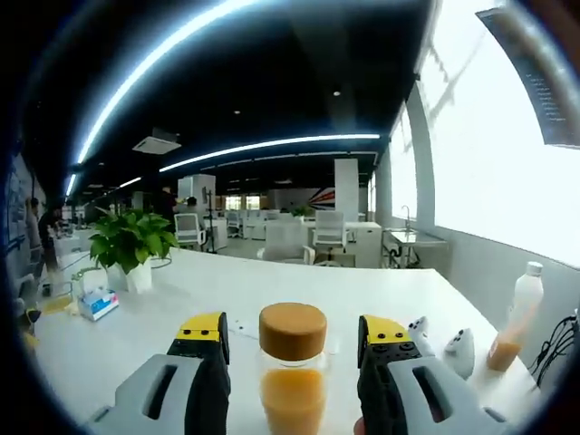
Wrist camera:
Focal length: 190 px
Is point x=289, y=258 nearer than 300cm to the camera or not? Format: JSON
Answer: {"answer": true}
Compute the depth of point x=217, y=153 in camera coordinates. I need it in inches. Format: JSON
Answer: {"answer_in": 164.4}
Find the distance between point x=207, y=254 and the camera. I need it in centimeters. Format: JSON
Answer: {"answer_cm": 118.3}
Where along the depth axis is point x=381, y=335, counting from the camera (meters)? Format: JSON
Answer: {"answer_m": 0.078}
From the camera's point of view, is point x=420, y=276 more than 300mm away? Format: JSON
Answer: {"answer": true}
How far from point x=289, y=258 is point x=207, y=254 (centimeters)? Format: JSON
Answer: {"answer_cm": 118.9}
